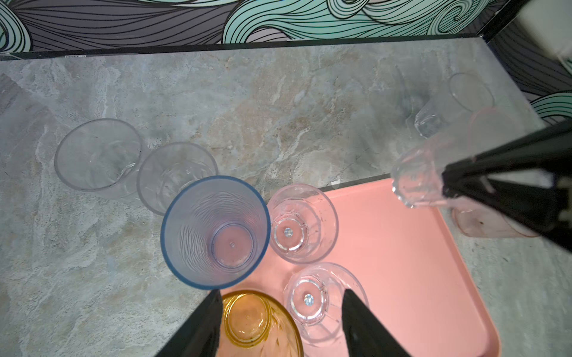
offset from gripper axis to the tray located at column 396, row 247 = 181 millimeters right, 143 millimeters down
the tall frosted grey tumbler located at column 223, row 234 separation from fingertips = 212 millimeters
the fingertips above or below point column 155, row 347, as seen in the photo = above
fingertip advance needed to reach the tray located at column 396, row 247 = 178 millimeters
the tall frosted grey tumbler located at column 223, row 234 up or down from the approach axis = down
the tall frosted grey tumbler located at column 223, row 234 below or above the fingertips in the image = above
